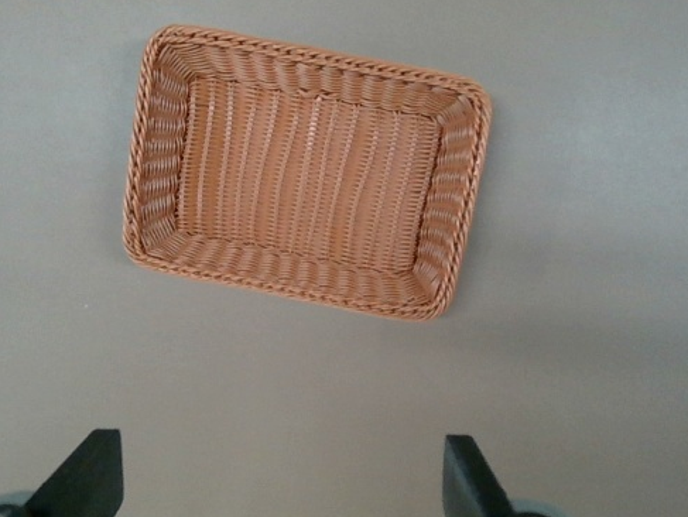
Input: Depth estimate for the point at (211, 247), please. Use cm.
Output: About 59.8 centimetres.
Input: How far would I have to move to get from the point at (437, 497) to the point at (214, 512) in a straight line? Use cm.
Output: About 27.5 centimetres.
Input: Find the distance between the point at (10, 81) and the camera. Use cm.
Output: About 58.4 centimetres.
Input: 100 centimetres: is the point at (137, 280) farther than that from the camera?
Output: No.
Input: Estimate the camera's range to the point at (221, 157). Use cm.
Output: About 59.7 centimetres.
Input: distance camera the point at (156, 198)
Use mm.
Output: About 578 millimetres.
